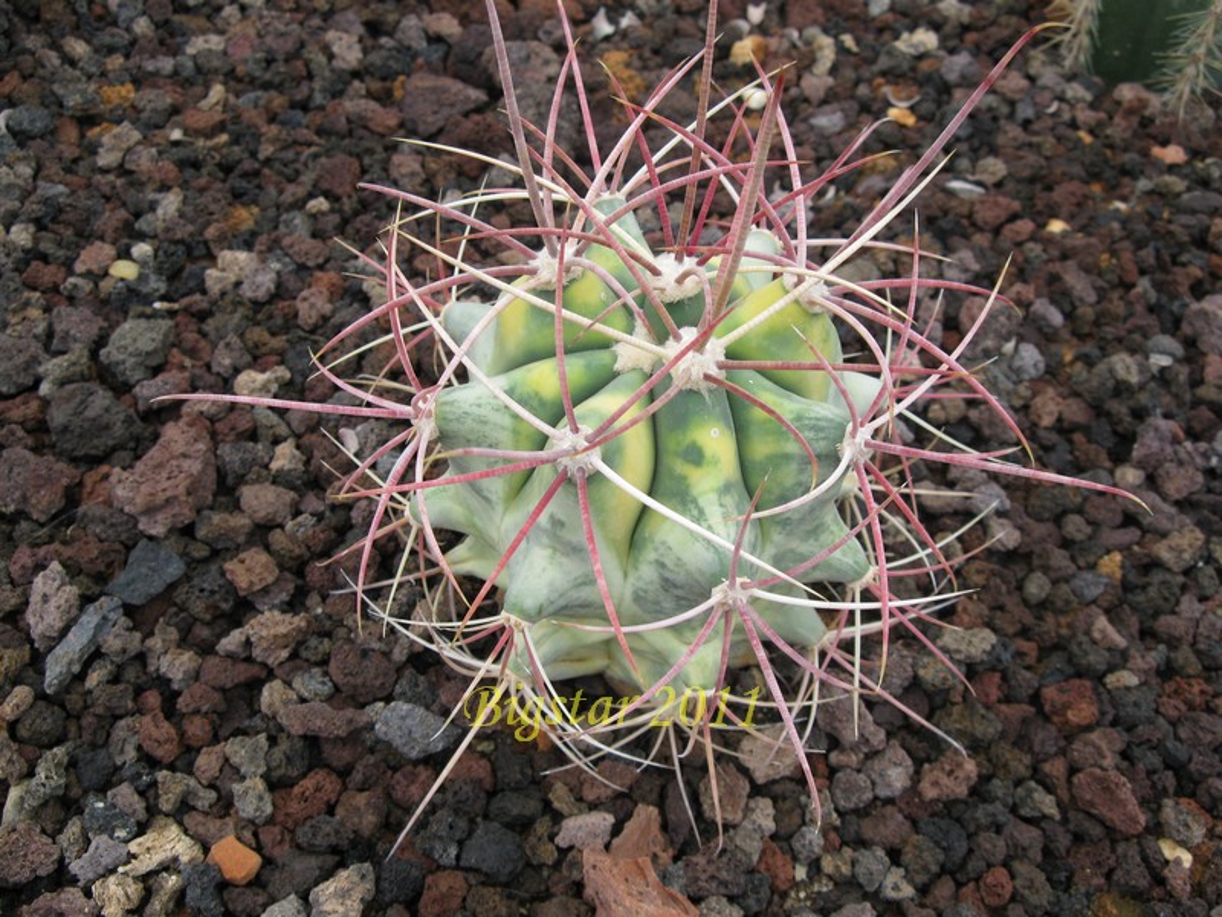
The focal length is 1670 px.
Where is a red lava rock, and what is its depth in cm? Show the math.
Location: (170, 479)
Edges: (138, 523), (206, 422)
Size in pixels = √((206 - 138)² + (523 - 422)²) = 122 px
Real size ≈ 3.0 cm
Depth = focal length × real size / size in pixels = 1670 × 3.0 / 122 = 41.1 cm
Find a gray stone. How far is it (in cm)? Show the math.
Location: (80, 642)
Edges: (45, 688), (115, 598)
Size in pixels = √((115 - 45)² + (688 - 598)²) = 114 px
Real size ≈ 2.6 cm
Depth = focal length × real size / size in pixels = 1670 × 2.6 / 114 = 38.1 cm
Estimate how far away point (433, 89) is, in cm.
50.0
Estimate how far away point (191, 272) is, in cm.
45.4
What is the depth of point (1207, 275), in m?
0.48
